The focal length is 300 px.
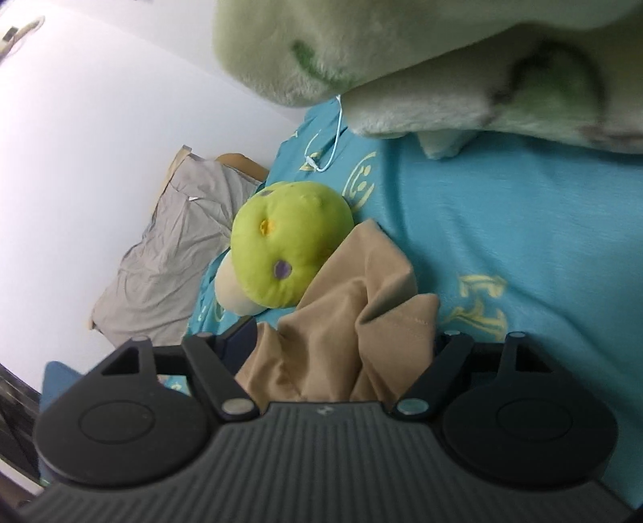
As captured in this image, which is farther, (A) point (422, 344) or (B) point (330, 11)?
(A) point (422, 344)

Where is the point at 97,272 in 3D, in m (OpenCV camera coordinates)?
(-0.838, 0.082, 0.856)

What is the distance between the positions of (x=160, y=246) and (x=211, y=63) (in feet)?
2.303

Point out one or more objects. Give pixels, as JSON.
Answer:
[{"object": "sleeve", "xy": [354, 306]}]

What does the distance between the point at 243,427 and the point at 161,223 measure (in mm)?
924

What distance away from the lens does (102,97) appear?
2.650ft

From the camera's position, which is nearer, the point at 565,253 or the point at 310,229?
the point at 565,253

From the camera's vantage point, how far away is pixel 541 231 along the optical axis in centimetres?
11.7

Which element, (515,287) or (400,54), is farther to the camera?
(515,287)

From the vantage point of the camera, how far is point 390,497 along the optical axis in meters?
0.033

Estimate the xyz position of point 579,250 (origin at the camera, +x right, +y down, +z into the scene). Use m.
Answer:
(0.109, 0.000, 0.095)

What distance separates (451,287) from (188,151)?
0.978 meters

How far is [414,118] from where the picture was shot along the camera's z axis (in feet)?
0.472

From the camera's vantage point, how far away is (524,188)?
0.436ft

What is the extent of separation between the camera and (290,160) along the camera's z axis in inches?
28.39

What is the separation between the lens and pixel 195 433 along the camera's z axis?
0.148 ft

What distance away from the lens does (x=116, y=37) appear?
2.561 ft

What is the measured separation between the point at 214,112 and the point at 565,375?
3.941 feet
